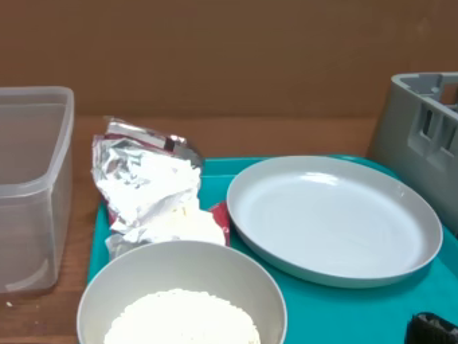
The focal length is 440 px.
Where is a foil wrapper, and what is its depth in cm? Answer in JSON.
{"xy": [148, 164], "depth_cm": 38.8}
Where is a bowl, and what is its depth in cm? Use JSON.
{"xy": [187, 265], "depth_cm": 30.3}
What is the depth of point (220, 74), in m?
0.599
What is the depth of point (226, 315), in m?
0.288
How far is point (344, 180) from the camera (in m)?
0.454
